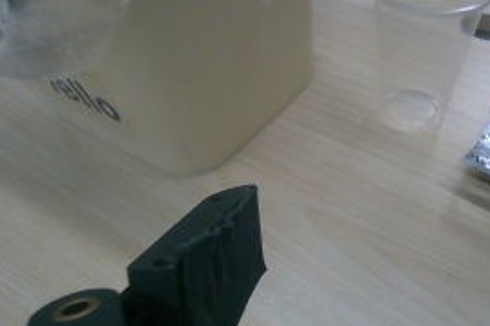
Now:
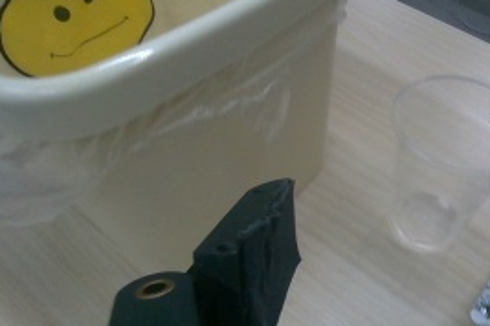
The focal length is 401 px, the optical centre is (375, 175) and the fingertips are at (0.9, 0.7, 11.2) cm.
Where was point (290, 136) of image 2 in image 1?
[281, 26]
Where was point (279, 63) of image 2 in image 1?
out of view
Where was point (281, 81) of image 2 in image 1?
out of view
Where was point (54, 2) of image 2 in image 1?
out of view
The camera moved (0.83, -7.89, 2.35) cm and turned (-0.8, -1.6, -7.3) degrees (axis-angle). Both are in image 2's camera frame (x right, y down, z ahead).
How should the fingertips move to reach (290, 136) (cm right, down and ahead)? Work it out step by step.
In image 1: (281, 26)
Lens distortion: small
With the camera's turn undone = (281, 26) rotated by (0.8, 1.6, 7.3) degrees = (312, 10)
Parallax in y = 10 - 136 = -126 px
Pixels from centre = 10 - 175 = -165 px
Depth = (focal length * move down - pixels from centre * move ahead) / parallax = (401 * (-7.89) - (-165) * 2.35) / (-126) = (-3163.89 - (-387.75)) / (-126) = -2776.14 / (-126) = 22.0 cm
Right of the camera = (x - centre x) * depth / focal length = (290 - 375) * 22.0 / 401 = -4.7 cm
Down from the camera = (y - centre y) * depth / focal length = (136 - 175) * 22.0 / 401 = -2.1 cm
From the fingertips = (right, down, depth) - fingertips = (-4.7, -2.1, 22.0) - (0.9, 0.7, 11.2) = (-5.6, -2.8, 10.8) cm
Between the fingers? no
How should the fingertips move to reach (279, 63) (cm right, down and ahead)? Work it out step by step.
In image 1: out of view, so can't triangulate
Estimated depth: about 16.8 cm
Right of the camera = (x - centre x) * depth / focal length = (279 - 375) * 16.8 / 401 = -4.0 cm
Down from the camera = (y - centre y) * depth / focal length = (63 - 175) * 16.8 / 401 = -4.7 cm
From the fingertips = (right, down, depth) - fingertips = (-4.0, -4.7, 16.8) - (0.9, 0.7, 11.2) = (-4.9, -5.4, 5.6) cm
Between the fingers? no
